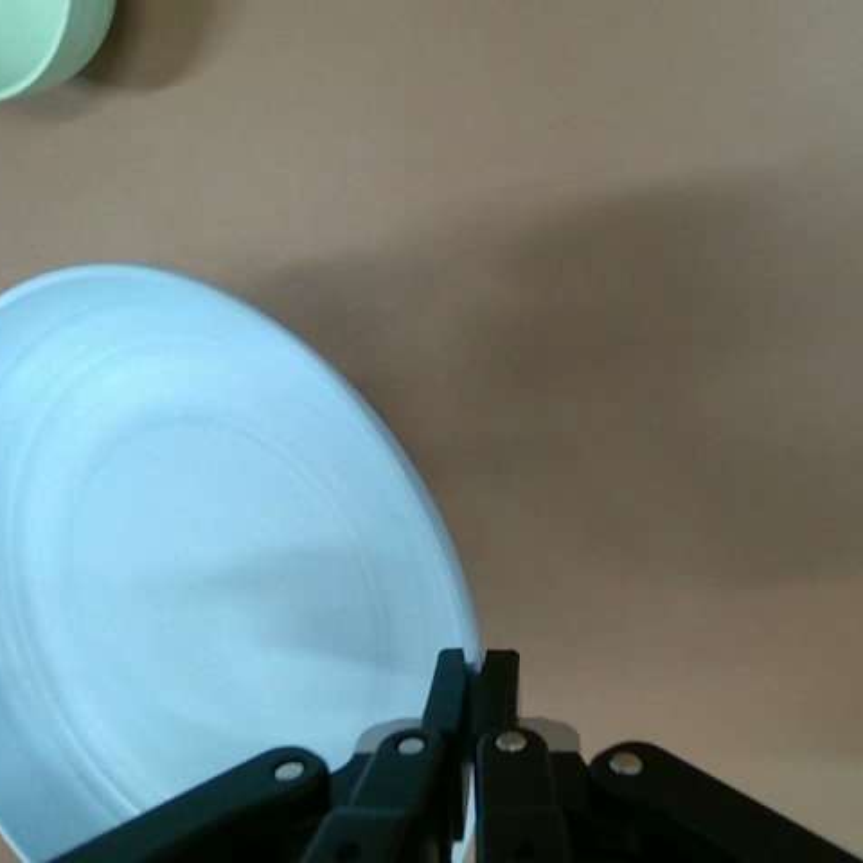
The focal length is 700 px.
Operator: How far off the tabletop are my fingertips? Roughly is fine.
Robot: 21 cm
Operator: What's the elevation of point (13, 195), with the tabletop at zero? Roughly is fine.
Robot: 0 cm
